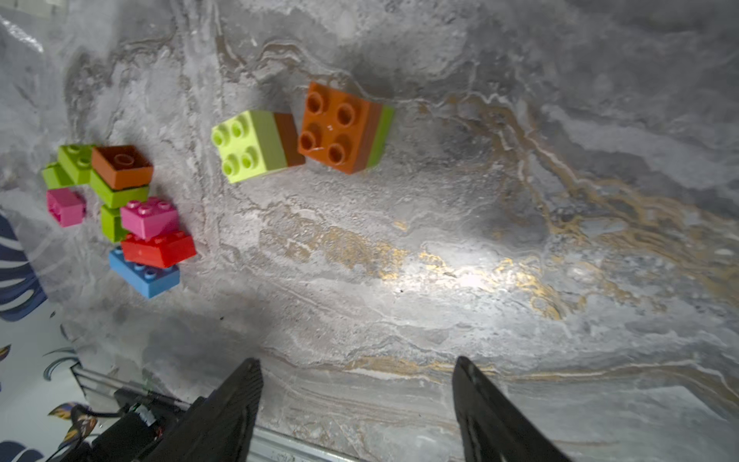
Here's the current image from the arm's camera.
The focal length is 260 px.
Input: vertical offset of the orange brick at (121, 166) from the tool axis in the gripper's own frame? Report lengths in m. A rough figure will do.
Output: up: 0.03 metres
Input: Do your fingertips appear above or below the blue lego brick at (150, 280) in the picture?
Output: below
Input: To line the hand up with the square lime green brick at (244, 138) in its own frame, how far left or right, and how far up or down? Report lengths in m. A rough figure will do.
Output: left: 0.06 metres / up: 0.06 metres
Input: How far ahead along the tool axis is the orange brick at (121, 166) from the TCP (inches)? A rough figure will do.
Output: about 6 inches
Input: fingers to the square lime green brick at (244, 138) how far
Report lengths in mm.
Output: about 124 millimetres
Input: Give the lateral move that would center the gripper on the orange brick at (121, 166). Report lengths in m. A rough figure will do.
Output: left: 0.21 metres
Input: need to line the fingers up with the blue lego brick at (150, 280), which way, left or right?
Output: left
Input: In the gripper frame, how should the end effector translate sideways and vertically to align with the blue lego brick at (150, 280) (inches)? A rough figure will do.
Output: left: 8 inches / down: 3 inches
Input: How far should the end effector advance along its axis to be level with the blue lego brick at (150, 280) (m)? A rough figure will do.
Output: about 0.14 metres
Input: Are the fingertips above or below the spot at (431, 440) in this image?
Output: above
